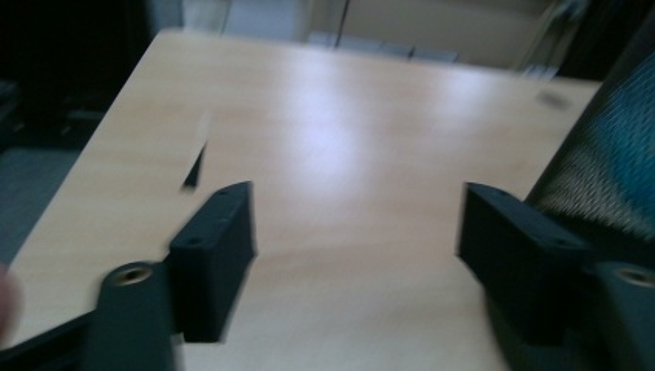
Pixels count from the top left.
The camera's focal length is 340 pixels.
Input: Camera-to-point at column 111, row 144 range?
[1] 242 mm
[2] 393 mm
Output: 1
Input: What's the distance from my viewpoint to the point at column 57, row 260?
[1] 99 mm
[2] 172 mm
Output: 2
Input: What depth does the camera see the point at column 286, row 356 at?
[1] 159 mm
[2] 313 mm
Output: 1
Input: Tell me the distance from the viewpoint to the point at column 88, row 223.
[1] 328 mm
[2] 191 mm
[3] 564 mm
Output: 2
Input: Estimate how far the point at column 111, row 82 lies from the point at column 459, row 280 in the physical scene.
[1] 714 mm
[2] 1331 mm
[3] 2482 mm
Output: 2
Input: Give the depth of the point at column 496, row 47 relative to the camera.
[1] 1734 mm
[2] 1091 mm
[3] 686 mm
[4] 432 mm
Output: 1
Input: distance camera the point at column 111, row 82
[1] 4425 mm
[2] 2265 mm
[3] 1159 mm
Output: 3
